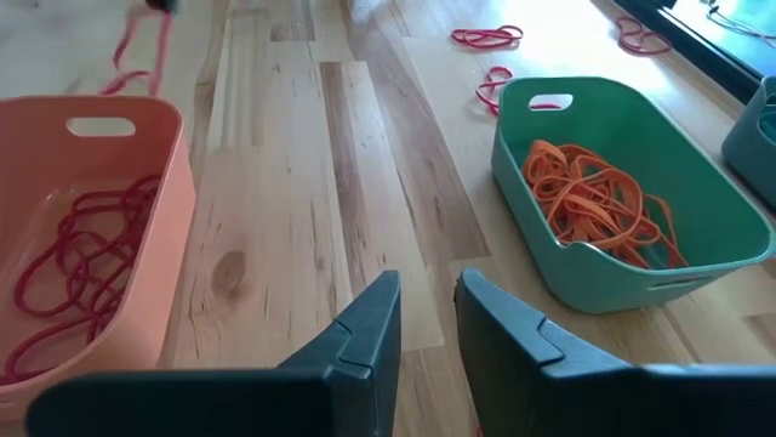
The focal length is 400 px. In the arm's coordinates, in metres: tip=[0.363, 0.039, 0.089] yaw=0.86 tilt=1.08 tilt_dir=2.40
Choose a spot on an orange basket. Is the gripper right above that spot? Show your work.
Orange basket: pixel (84, 231)
Where the gripper would land: (403, 398)
Error right in the picture: about -0.179 m
Error up in the picture: about 0.079 m
Picture right, in the arm's axes = (cos(yaw), sin(yaw)) = (cos(0.86), sin(0.86)) = (0.652, 0.758)
Picture up, in the arm's axes = (-sin(yaw), cos(yaw)) = (-0.758, 0.652)
Move = error right * picture right + error up * picture up = -0.179 * (0.652, 0.758) + 0.079 * (-0.758, 0.652) = (-0.177, -0.084) m
New position = tip + move = (0.363, 0.039) + (-0.177, -0.084) = (0.186, -0.045) m
Distance to move = sqrt((-0.177)^2 + (-0.084)^2) = 0.196 m
Lined up (within 0.02 m)? 0.196 >= 0.02, so no
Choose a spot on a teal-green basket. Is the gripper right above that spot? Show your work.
Teal-green basket: pixel (632, 196)
Where the gripper would land: (403, 398)
Error right in the picture: about 0.140 m
Error up in the picture: about 0.114 m
Picture right, in the arm's axes = (cos(yaw), sin(yaw)) = (cos(0.86), sin(0.86)) = (0.652, 0.758)
Picture up, in the arm's axes = (-sin(yaw), cos(yaw)) = (-0.758, 0.652)
Move = error right * picture right + error up * picture up = 0.140 * (0.652, 0.758) + 0.114 * (-0.758, 0.652) = (0.005, 0.180) m
New position = tip + move = (0.363, 0.039) + (0.005, 0.180) = (0.368, 0.219) m
Distance to move = sqrt(0.005^2 + 0.180^2) = 0.180 m
Lined up (within 0.02 m)? 0.180 >= 0.02, so no
